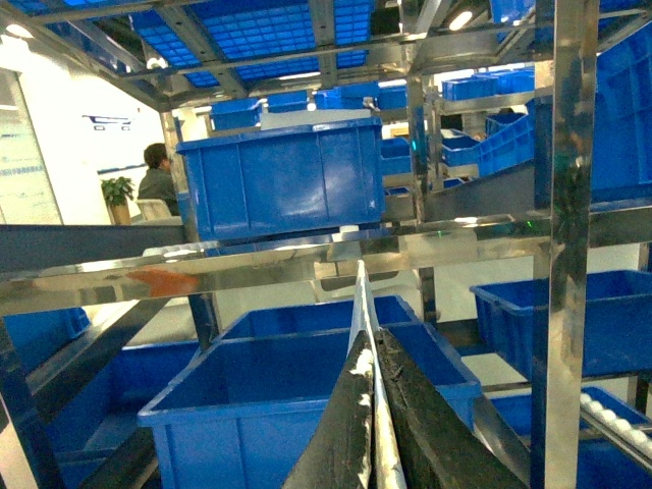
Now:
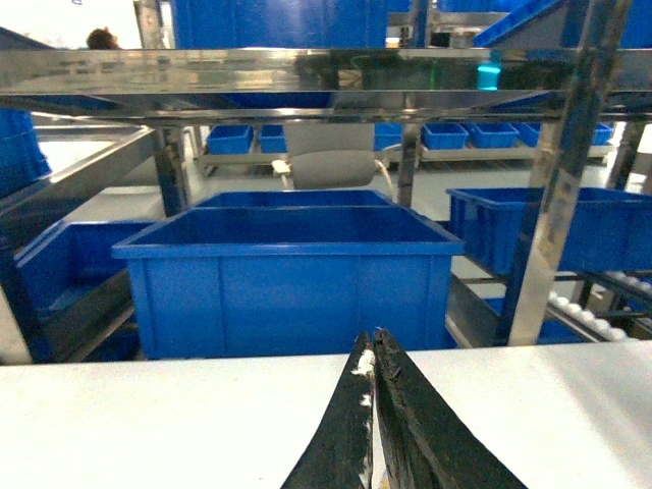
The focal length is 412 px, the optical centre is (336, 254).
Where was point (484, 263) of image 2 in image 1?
[518, 367]
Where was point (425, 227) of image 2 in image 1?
[443, 355]
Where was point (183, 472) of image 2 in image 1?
out of view
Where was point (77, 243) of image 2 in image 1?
[117, 370]
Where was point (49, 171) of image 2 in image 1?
[88, 325]
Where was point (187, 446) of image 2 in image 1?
out of view
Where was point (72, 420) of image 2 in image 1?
out of view
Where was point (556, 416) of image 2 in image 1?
out of view
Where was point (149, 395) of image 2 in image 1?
out of view
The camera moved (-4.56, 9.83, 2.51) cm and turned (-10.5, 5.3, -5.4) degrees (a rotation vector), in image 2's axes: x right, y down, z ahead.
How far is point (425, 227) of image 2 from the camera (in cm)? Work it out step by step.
In image 1: (443, 355)
Lens distortion: small
Without the rotation = (443, 355) rotated by (10.5, -5.3, 5.4) degrees = (395, 284)
Shift in y = 284 − 227 = 57 px
Pixels from centre = 284 − 254 = 30 px
Depth = (focal length × move down − pixels from centre × move ahead) / shift = (412 × 9.83 − 30 × 2.51) / 57 = (4049.96 − 75.3) / 57 = 3974.66 / 57 = 69.7 cm
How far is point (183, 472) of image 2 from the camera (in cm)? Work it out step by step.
In image 1: out of view, so can't triangulate
Depth ≈ 37.7 cm
